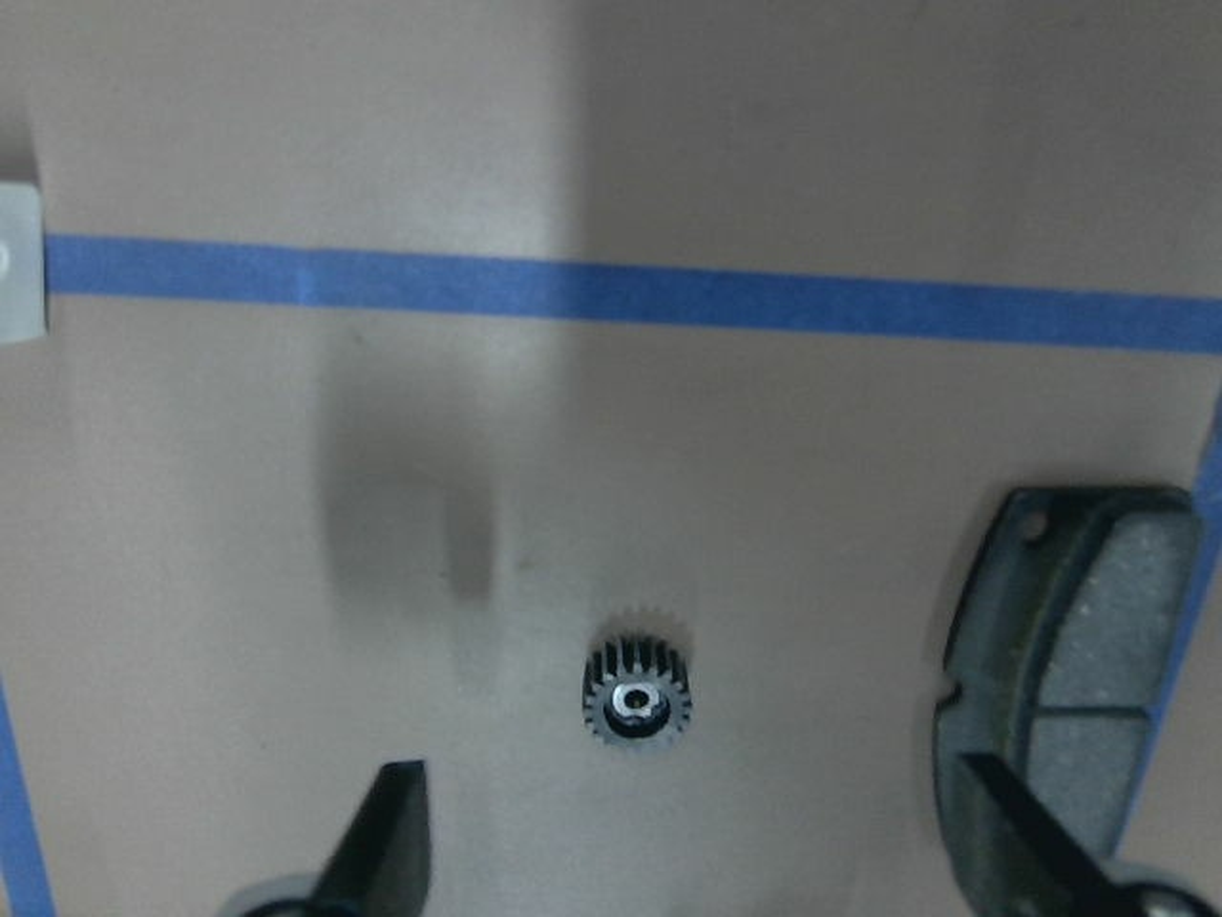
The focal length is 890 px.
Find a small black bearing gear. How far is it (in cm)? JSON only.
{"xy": [634, 688], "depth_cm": 17.5}
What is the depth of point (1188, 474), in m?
0.170
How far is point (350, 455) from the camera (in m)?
0.165
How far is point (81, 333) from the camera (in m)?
0.156
